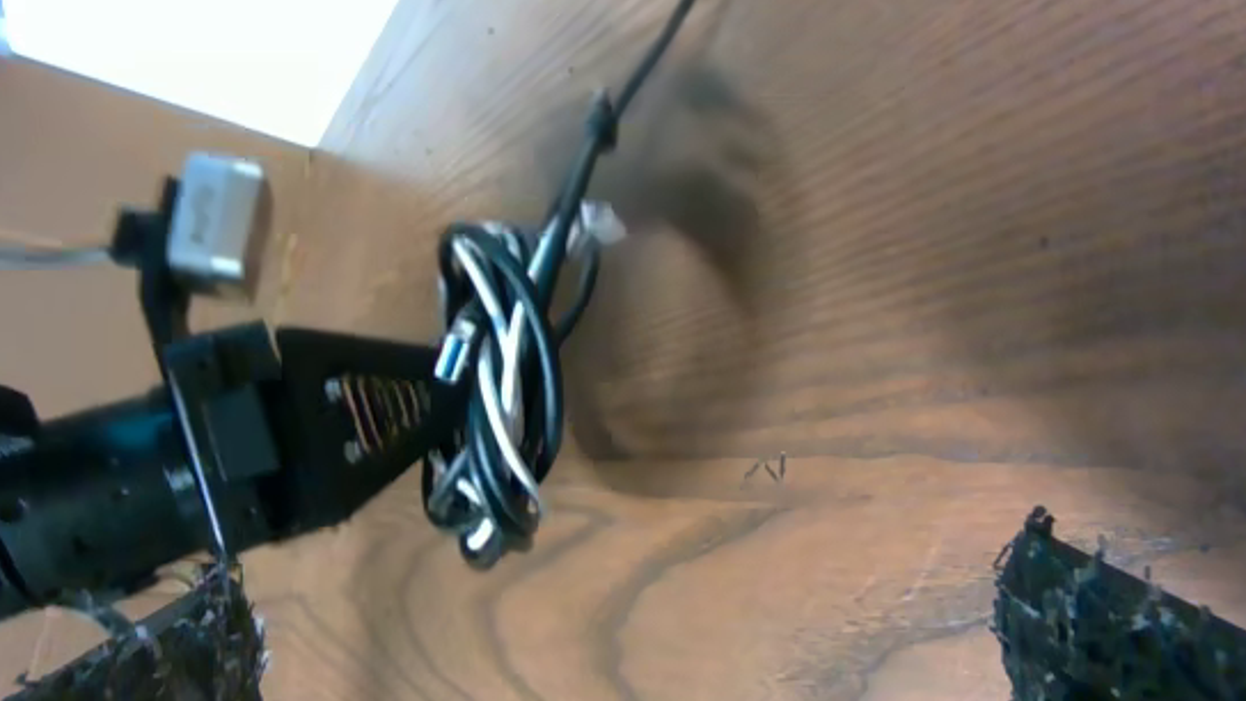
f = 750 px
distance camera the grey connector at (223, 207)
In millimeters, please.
Roughly 240mm.
